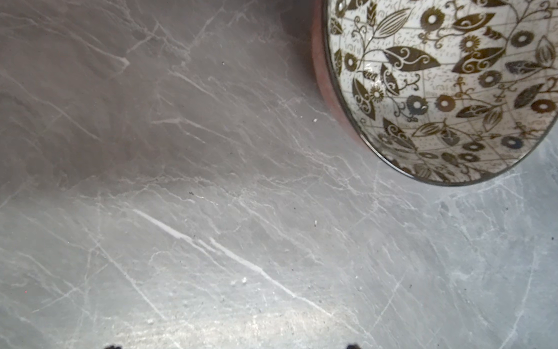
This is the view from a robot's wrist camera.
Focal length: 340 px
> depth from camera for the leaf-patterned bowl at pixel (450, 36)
7.5 inches
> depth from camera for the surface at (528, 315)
9.8 inches
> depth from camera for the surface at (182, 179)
6.4 inches
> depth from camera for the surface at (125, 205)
6.1 inches
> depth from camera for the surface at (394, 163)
5.3 inches
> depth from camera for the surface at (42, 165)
5.5 inches
